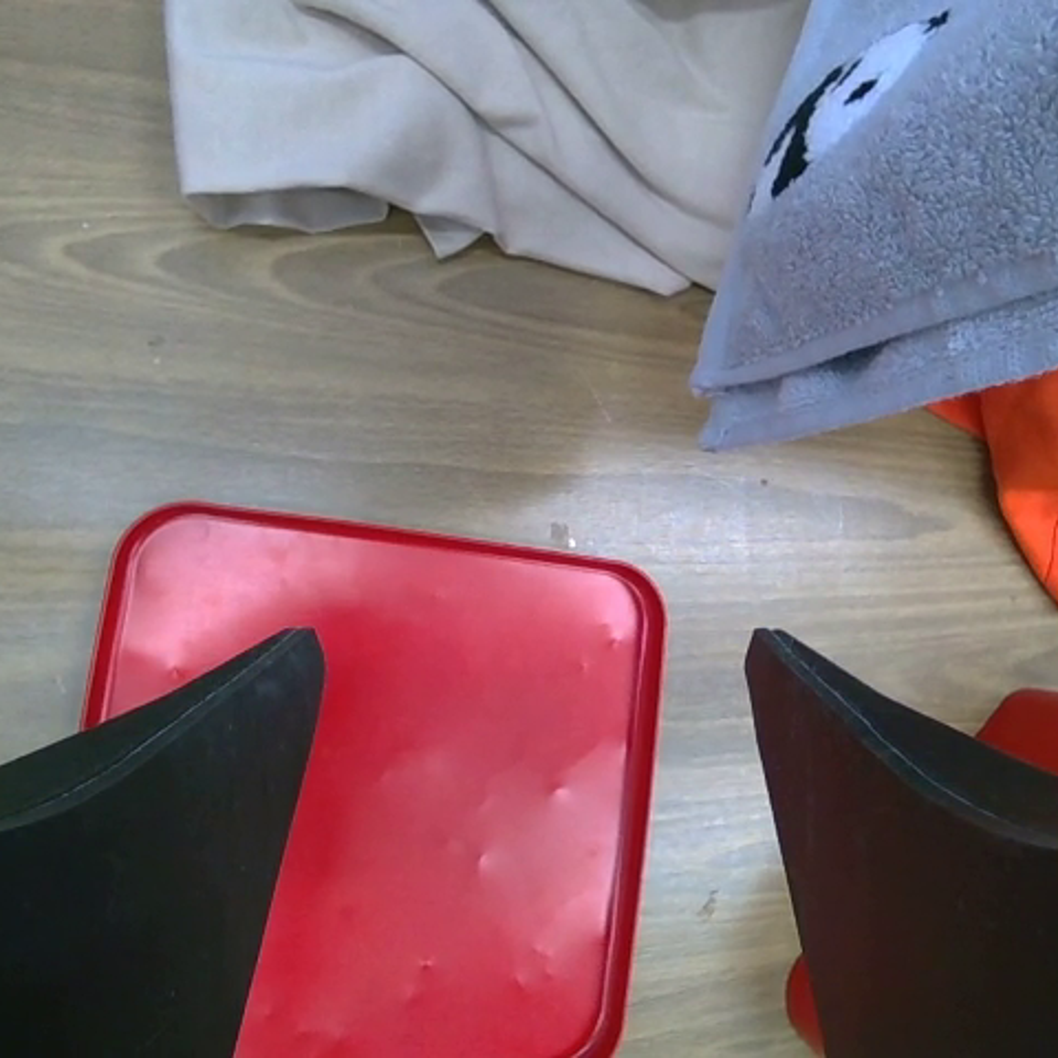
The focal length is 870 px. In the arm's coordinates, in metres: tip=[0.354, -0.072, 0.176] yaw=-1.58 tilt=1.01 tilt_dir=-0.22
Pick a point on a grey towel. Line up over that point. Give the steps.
Grey towel: pixel (1015, 188)
Spot straight below the gripper: (406, 637)
Gap right in the image ≈ 0.065 m
Gap up in the image ≈ 0.072 m
Image right, in the arm's axes = (cos(yaw), sin(yaw)) = (cos(-1.58), sin(-1.58)) = (-0.009, -1.000)
Image up, in the arm's axes = (-sin(yaw), cos(yaw)) = (1.000, -0.009)
Move = gap right × image right + gap up × image up = 0.065 × (-0.009, -1.000) + 0.072 × (1.000, -0.009) = (0.071, -0.066) m
Target = tip + move = (0.354, -0.072) + (0.071, -0.066) = (0.425, -0.138) m
Distance to move = √(0.071² + (-0.066)²) = 0.097 m
Already lined up (within 0.02 m)? 0.097 ≥ 0.02, so no
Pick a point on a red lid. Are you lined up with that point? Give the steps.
Red lid: pixel (452, 920)
Spot straight below the gripper: (406, 637)
Gap right in the image ≈ 0.018 m
Gap up in the image ≈ -0.097 m
Image right, in the arm's axes = (cos(yaw), sin(yaw)) = (cos(-1.58), sin(-1.58)) = (-0.009, -1.000)
Image up, in the arm's axes = (-sin(yaw), cos(yaw)) = (1.000, -0.009)
Move = gap right × image right + gap up × image up = 0.018 × (-0.009, -1.000) + (-0.097) × (1.000, -0.009) = (-0.097, -0.017) m
Target = tip + move = (0.354, -0.072) + (-0.097, -0.017) = (0.257, -0.089) m
Distance to move = √((-0.097)² + (-0.017)²) = 0.098 m
Lined up (within 0.02 m)? 0.098 ≥ 0.02, so no
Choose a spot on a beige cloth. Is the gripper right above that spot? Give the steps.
Beige cloth: pixel (578, 131)
Spot straight below the gripper: (406, 637)
Gap right in the image ≈ 0.054 m
Gap up in the image ≈ 0.180 m
Image right, in the arm's axes = (cos(yaw), sin(yaw)) = (cos(-1.58), sin(-1.58)) = (-0.009, -1.000)
Image up, in the arm's axes = (-sin(yaw), cos(yaw)) = (1.000, -0.009)
Move = gap right × image right + gap up × image up = 0.054 × (-0.009, -1.000) + 0.180 × (1.000, -0.009) = (0.180, -0.056) m
Target = tip + move = (0.354, -0.072) + (0.180, -0.056) = (0.534, -0.128) m
Distance to move = √(0.180² + (-0.056)²) = 0.189 m
Lined up (within 0.02 m)? 0.189 ≥ 0.02, so no
